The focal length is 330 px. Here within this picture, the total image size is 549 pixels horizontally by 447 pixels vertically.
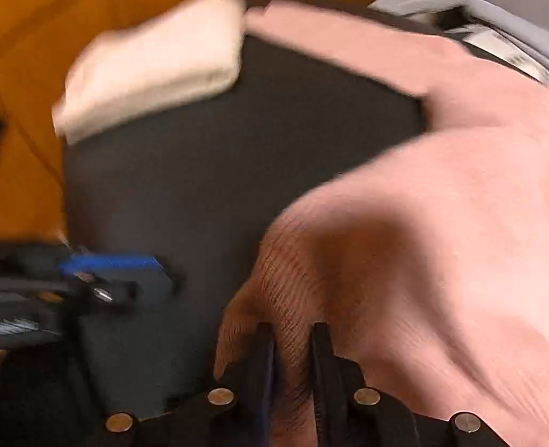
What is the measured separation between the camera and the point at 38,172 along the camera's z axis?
833mm

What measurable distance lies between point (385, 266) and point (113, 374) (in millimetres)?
169

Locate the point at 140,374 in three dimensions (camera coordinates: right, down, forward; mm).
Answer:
(-80, 86, 166)

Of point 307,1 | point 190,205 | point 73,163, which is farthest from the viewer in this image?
point 307,1

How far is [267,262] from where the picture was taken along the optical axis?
11.5cm

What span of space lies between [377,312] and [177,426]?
0.080 metres

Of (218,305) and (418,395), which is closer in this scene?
(418,395)

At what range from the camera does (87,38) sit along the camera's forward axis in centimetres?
69.4

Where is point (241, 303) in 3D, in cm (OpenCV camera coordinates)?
(-1.2, 2.9, 11.9)

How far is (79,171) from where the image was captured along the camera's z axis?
0.297 meters

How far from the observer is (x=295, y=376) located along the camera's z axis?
0.098m

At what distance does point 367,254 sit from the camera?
11.8 centimetres

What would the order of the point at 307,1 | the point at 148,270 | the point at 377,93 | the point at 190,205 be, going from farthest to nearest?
the point at 307,1, the point at 377,93, the point at 190,205, the point at 148,270

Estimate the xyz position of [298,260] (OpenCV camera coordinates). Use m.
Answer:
(0.008, 0.013, 0.114)

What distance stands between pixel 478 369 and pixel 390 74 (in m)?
0.260

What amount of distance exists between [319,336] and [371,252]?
38mm

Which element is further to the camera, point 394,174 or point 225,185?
point 225,185

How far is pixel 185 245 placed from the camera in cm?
20.6

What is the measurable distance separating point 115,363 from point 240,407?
144 millimetres

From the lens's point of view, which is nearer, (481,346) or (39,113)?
(481,346)

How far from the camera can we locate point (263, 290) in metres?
0.112

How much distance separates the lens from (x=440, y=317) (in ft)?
0.347

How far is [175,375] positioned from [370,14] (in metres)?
0.502
